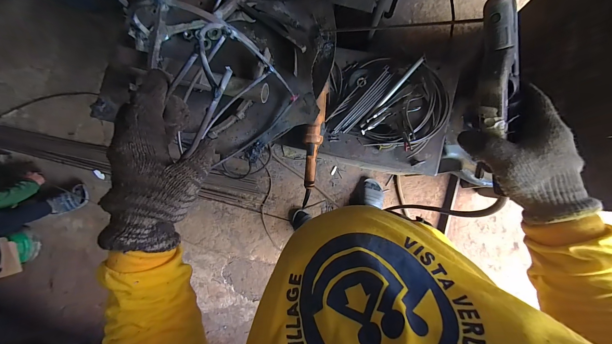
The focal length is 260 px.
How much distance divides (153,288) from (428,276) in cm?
27.0

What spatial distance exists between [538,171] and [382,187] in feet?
3.29

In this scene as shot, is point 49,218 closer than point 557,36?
No

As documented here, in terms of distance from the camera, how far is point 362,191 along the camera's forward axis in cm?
127.5

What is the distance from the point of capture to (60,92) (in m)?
1.46

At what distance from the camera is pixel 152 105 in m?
0.25

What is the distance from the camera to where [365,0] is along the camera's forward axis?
1.689ft

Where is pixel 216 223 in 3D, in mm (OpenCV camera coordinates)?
(-468, 268, 1349)

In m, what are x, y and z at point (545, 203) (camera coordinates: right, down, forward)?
(0.248, 0.033, 0.268)

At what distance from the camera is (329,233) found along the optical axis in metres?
0.31

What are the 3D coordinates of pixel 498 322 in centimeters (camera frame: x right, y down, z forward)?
(14.1, 11.0, 18.9)

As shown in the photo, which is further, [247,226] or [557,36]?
[247,226]

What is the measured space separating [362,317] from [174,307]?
192mm

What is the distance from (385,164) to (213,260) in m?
1.06

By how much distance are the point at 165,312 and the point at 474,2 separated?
5.381 ft

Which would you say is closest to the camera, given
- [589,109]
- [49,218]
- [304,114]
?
[304,114]

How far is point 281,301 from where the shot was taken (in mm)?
262

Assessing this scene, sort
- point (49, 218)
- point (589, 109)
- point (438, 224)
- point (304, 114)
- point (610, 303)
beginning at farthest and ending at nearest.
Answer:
point (49, 218), point (438, 224), point (589, 109), point (304, 114), point (610, 303)

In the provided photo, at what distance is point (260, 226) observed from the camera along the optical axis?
1330 millimetres

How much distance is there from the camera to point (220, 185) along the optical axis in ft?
4.34

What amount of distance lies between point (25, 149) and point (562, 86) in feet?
8.39

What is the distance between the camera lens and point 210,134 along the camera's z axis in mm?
453
